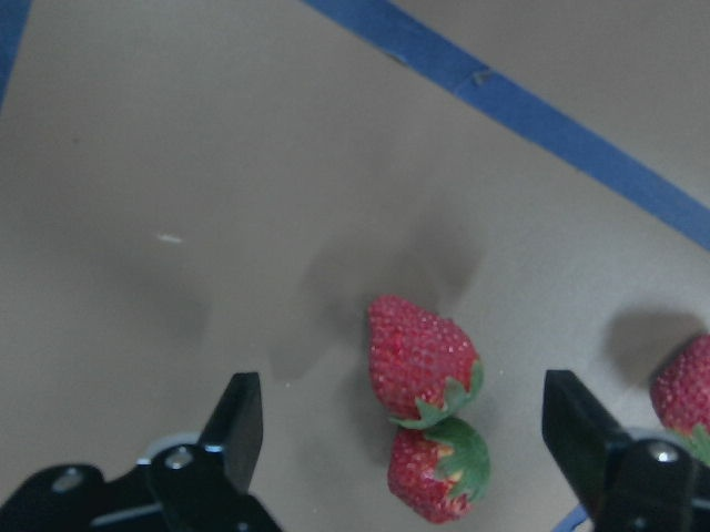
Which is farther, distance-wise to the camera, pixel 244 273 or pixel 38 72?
pixel 244 273

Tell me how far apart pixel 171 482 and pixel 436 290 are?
89mm

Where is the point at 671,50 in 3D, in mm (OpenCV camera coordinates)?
(77, -54, 129)

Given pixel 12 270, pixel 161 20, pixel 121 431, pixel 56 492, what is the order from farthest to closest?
pixel 121 431, pixel 12 270, pixel 161 20, pixel 56 492

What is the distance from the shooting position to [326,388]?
16.7 centimetres

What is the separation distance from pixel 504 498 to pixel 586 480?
93mm

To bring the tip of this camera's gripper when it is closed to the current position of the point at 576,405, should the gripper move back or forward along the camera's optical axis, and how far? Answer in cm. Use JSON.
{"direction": "back", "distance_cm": 3.4}

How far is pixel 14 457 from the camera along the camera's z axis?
6.60 inches

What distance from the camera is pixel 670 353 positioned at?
17.5 centimetres

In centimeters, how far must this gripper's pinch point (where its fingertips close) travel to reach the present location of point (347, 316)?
2.8

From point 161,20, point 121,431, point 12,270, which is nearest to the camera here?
point 161,20

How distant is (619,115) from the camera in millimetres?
135

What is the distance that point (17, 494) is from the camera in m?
0.092

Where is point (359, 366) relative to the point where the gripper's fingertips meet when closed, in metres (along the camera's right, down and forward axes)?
(-0.013, -0.006, 0.006)

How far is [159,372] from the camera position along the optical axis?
158mm

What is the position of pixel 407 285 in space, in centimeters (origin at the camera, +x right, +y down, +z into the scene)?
(1.3, 0.6, 15.3)

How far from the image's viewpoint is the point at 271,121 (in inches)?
5.02

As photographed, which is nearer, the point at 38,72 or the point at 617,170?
the point at 38,72

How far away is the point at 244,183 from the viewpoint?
134mm

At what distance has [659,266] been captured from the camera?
15.9 centimetres

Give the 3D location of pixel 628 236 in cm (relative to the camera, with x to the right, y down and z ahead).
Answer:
(7.8, -0.8, 15.2)

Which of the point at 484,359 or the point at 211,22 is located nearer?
the point at 211,22

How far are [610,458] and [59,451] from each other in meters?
0.164

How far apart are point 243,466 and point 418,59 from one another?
0.350 feet

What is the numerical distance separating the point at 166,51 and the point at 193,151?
0.023 meters

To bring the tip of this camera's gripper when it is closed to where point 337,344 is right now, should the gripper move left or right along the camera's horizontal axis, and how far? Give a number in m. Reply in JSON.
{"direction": "left", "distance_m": 0.019}

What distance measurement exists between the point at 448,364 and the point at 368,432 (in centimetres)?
5.5
